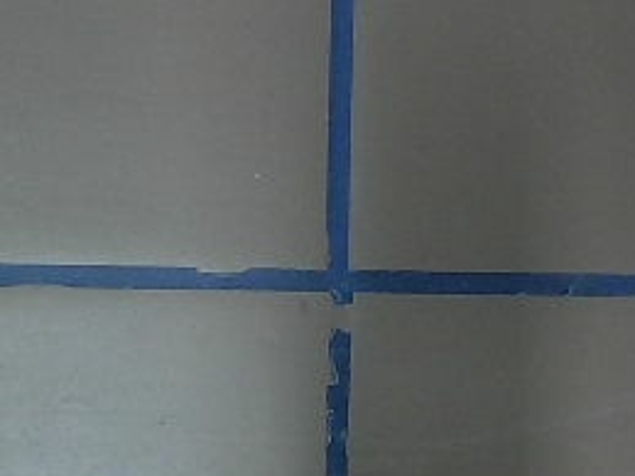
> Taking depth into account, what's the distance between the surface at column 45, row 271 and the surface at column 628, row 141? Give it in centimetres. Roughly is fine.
26
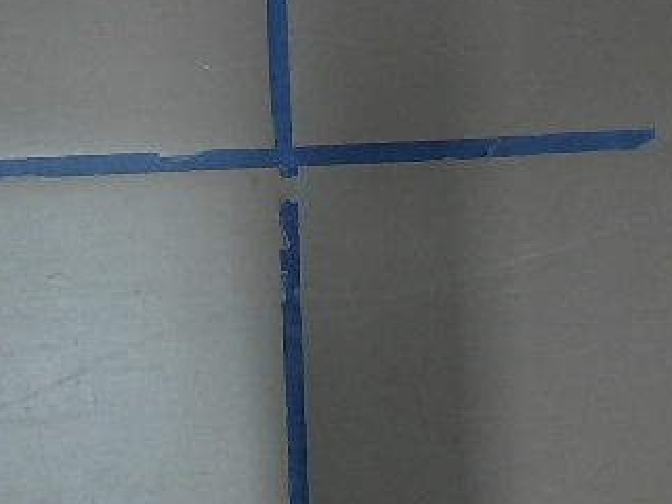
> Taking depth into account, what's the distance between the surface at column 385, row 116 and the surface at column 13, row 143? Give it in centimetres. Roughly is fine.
19
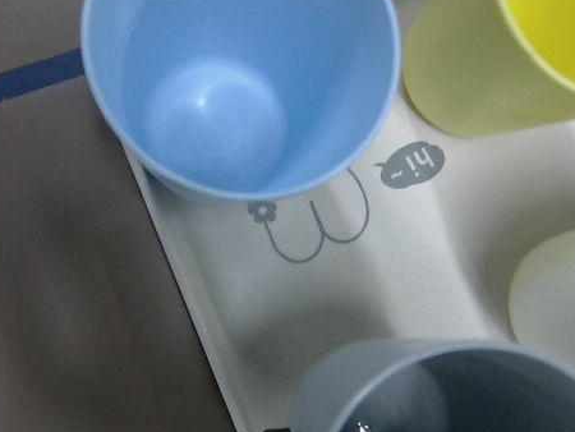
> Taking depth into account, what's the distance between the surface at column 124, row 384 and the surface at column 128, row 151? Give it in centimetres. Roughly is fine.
8
